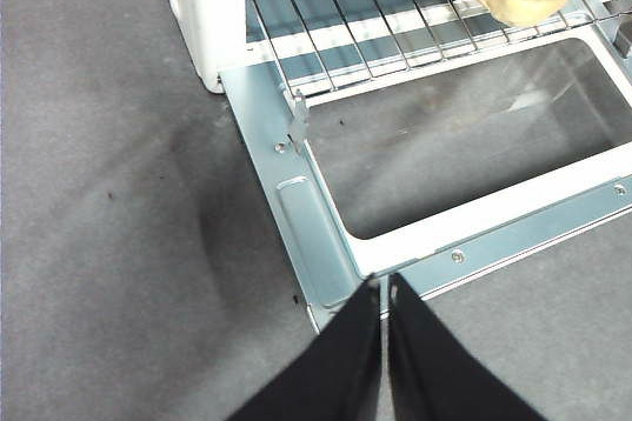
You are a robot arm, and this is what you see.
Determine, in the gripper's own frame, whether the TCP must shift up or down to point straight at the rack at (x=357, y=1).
up
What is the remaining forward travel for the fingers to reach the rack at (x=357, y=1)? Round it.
roughly 28cm
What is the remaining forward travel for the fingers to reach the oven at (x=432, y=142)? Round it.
roughly 24cm
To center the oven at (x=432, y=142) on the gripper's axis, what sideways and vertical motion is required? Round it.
3cm right / 5cm down
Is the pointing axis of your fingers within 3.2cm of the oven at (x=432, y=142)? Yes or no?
no
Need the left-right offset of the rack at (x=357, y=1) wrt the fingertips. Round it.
2cm left
